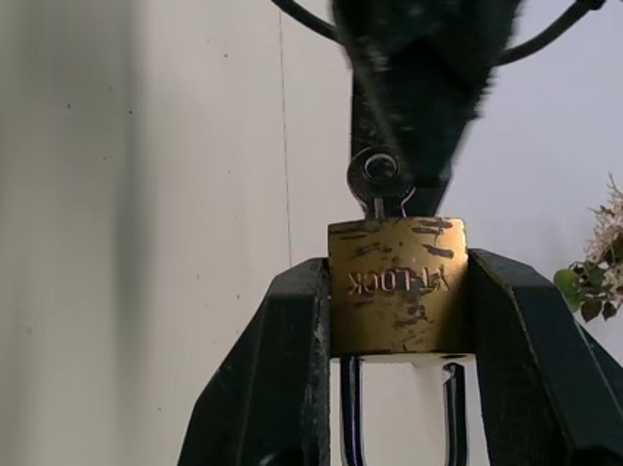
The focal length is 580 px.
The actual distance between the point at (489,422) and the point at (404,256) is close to 1.1in.
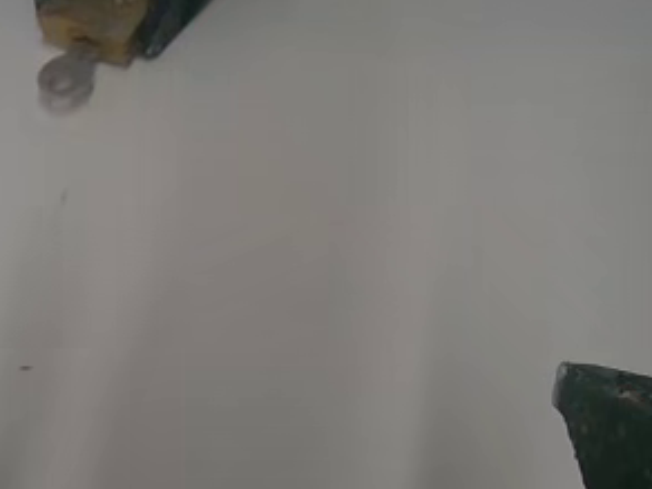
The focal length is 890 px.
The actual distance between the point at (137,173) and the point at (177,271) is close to 1.0in.
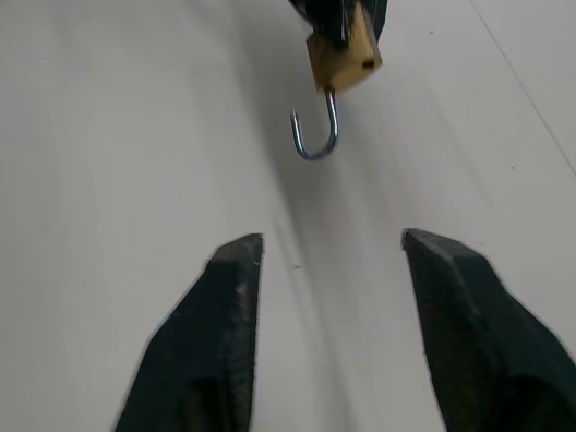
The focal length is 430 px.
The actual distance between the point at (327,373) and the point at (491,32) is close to 13.6in.
